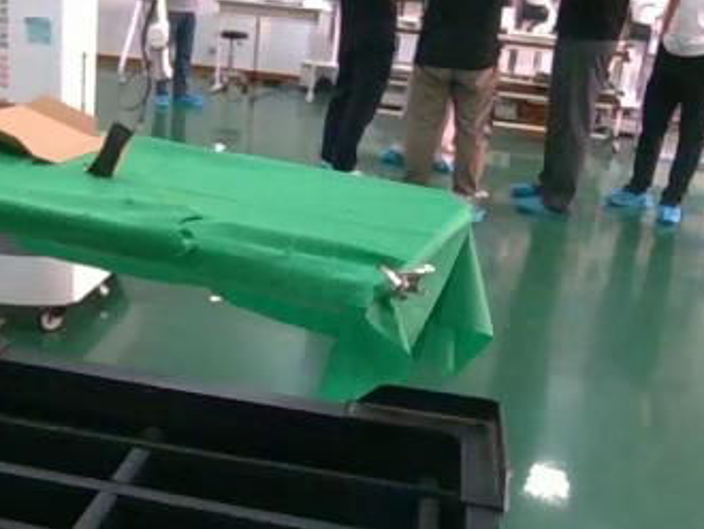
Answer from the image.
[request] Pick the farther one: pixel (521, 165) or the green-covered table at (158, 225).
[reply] Pixel (521, 165) is further away.
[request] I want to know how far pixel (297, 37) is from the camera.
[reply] The depth is 6.79 m.
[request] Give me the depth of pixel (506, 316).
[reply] That's 3.04 m.
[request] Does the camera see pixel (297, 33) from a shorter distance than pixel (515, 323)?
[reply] no
